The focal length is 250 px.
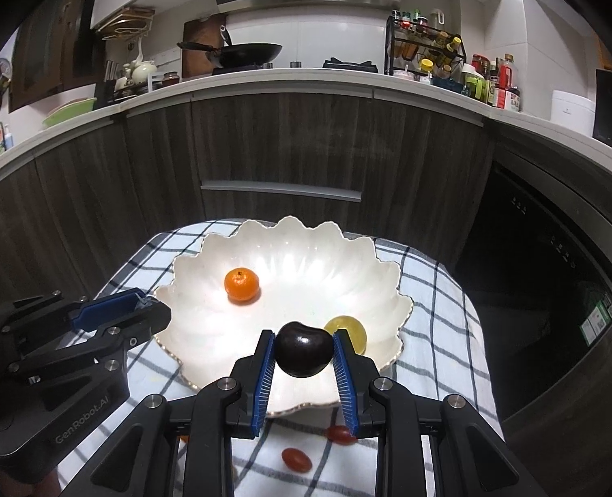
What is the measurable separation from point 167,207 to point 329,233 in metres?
0.879

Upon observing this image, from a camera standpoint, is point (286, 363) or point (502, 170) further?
point (502, 170)

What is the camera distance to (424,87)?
533mm

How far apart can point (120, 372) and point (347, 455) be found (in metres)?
0.202

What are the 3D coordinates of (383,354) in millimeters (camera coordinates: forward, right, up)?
(209, 72, -97)

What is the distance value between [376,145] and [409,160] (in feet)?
0.361

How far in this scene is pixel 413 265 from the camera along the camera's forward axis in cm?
39.3

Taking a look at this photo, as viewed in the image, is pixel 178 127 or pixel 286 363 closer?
pixel 286 363

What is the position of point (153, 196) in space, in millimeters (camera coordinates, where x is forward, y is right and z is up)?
(932, -664, 239)

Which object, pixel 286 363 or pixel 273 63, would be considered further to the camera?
pixel 273 63

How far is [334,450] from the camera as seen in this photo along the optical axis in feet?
0.559

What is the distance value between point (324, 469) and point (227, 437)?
174mm

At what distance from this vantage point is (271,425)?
192mm

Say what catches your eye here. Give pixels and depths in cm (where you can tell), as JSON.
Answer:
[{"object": "dark cherry", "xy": [303, 348], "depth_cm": 10.5}, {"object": "white scalloped bowl", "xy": [292, 242], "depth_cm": 37.2}, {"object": "green grape", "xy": [351, 326]}]

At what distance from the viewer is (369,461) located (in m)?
0.158

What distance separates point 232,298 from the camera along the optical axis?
1.041ft

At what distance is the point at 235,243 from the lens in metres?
0.355

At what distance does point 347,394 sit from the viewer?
75 millimetres
